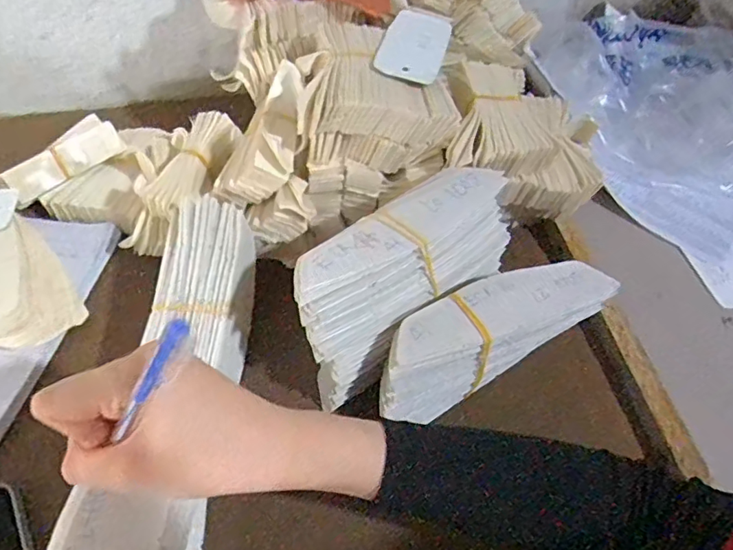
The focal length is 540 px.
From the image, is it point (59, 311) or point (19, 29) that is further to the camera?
point (19, 29)

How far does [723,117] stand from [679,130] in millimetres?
46

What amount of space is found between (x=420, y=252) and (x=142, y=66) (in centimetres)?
45.9

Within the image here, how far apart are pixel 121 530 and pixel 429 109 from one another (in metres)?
0.349

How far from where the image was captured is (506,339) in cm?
39.1

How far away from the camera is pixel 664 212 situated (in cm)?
53.4

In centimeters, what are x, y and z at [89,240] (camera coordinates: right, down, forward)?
(-26.4, -3.2, 53.5)

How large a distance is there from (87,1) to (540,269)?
536 millimetres

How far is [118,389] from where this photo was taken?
9.90 inches

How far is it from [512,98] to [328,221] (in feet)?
0.660

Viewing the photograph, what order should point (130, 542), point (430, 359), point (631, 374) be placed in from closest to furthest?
point (130, 542), point (430, 359), point (631, 374)

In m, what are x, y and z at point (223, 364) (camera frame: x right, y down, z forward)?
(-0.111, 0.070, 0.429)

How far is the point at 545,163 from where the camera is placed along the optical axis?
1.477ft

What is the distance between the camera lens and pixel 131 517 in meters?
0.287

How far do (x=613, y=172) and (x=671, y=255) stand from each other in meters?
0.106

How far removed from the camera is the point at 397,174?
1.537 ft

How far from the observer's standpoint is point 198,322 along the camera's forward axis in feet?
1.391

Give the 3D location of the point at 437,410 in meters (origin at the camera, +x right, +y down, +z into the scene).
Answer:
(0.055, 0.104, 0.413)

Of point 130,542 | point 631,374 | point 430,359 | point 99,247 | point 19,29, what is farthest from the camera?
point 19,29

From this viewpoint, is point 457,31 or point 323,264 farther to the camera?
point 457,31

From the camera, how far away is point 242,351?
0.451 m

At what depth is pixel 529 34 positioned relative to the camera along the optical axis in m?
0.564

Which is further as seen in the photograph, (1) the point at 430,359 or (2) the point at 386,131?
(2) the point at 386,131
